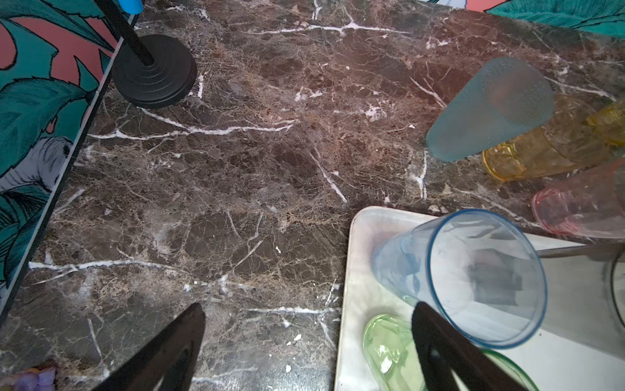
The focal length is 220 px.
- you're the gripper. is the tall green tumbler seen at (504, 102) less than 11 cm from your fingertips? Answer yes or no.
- No.
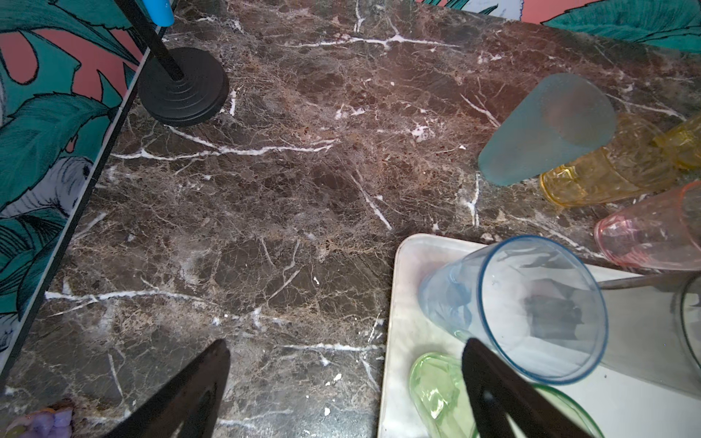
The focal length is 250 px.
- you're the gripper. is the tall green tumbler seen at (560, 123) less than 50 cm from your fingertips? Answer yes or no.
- Yes.
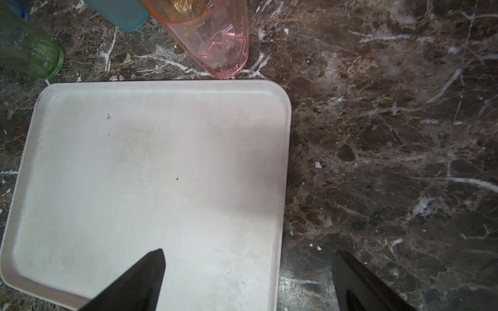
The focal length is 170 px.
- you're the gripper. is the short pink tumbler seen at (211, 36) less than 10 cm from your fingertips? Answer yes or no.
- No.
